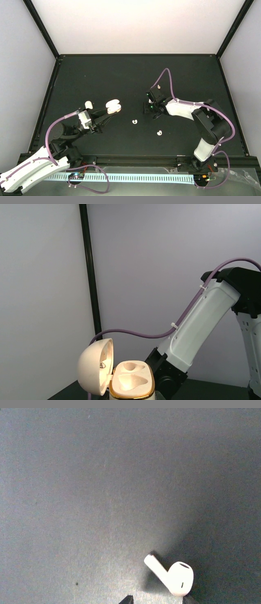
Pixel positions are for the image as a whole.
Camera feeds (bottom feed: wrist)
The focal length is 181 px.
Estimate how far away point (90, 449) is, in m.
0.13
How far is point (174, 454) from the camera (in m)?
0.11
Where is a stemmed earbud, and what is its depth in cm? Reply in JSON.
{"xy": [171, 572], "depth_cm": 11.1}
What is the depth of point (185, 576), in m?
0.11
